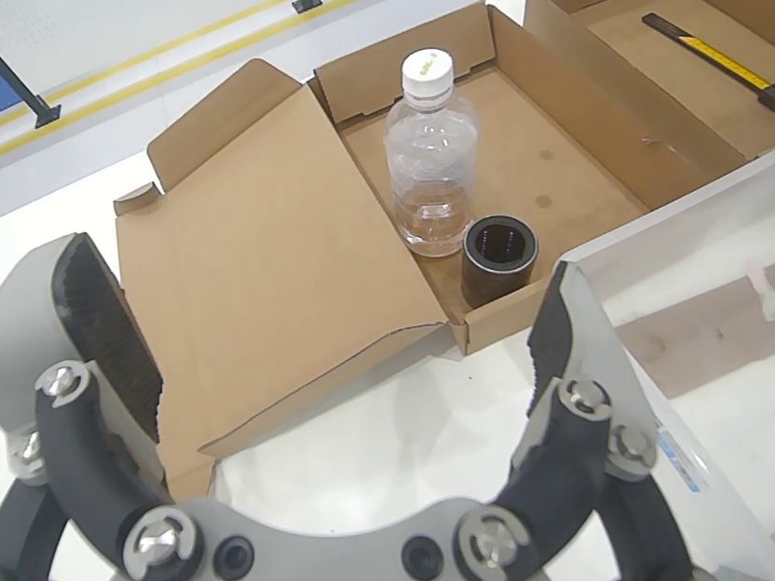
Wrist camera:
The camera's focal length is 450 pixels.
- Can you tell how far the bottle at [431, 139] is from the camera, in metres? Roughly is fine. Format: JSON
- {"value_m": 0.30}
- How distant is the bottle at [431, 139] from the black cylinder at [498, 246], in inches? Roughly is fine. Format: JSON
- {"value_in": 4}
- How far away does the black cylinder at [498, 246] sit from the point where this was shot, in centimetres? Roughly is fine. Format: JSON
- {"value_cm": 34}
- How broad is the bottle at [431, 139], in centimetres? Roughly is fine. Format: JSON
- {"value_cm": 6}
